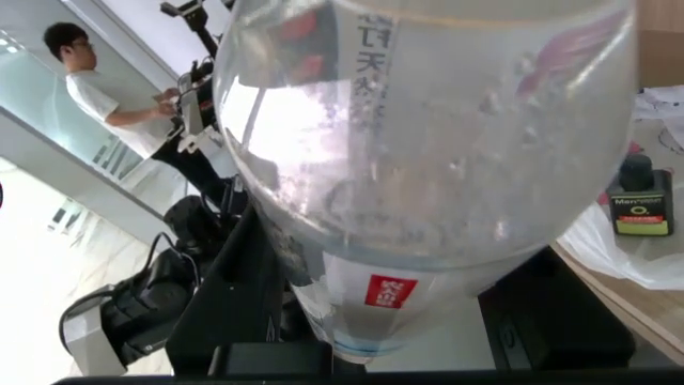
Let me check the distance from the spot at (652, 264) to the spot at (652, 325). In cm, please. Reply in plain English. The distance is about 7.5 cm.
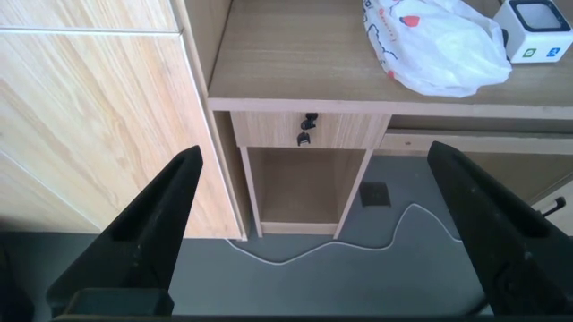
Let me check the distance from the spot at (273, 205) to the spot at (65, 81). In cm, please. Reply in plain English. The distance is about 66.8 cm.
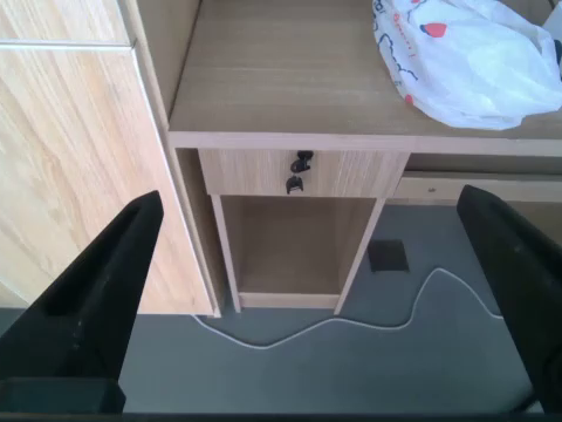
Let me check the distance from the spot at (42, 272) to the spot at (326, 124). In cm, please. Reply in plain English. The distance is about 66.2 cm.
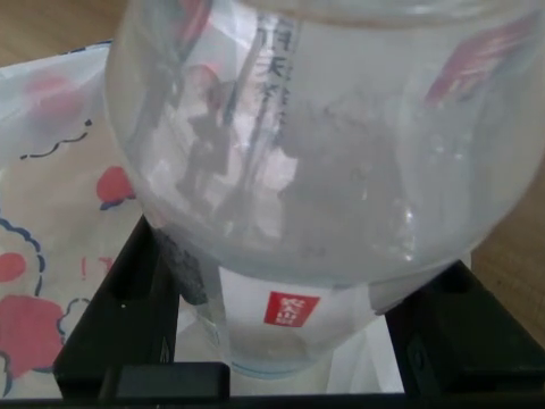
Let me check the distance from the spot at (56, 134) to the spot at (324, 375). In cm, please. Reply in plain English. The distance is about 17.1 cm.
